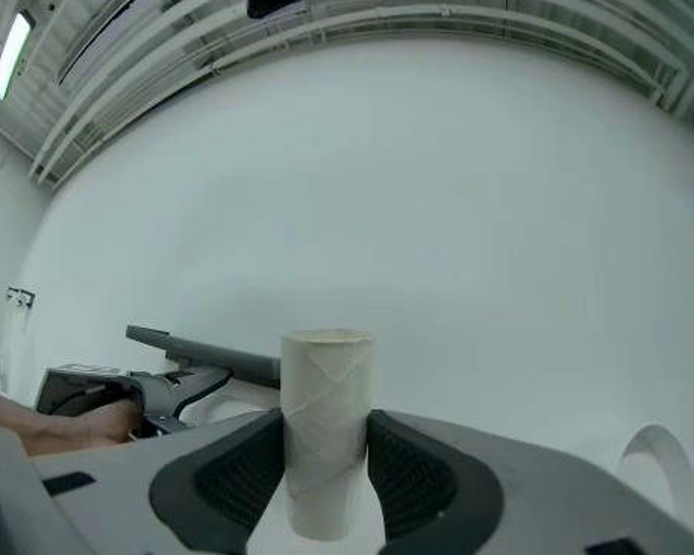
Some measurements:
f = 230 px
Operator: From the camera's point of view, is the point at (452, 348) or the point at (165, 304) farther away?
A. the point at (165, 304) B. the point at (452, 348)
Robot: A
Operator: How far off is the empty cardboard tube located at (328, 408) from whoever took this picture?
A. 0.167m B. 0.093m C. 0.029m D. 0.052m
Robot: B
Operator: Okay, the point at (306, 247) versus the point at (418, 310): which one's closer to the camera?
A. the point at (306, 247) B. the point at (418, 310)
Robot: B
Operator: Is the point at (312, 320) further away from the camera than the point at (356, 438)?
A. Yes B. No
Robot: A
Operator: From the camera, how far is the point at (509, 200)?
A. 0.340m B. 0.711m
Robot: A
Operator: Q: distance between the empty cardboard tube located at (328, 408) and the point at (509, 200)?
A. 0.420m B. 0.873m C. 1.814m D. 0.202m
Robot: A
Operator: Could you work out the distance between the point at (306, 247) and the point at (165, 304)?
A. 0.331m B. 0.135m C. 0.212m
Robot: A
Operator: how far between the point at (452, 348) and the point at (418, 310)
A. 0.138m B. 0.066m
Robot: B
